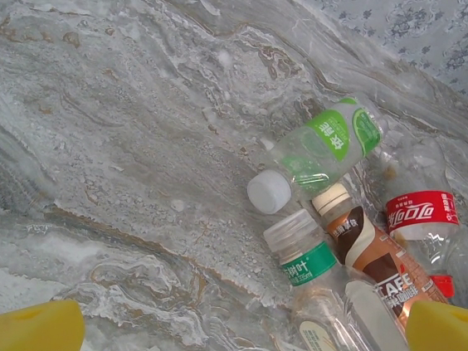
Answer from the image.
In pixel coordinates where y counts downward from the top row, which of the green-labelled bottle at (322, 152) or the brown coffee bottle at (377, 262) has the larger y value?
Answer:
the brown coffee bottle
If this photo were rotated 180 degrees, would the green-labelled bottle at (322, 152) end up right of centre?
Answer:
no
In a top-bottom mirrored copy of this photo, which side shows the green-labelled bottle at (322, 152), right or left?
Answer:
right
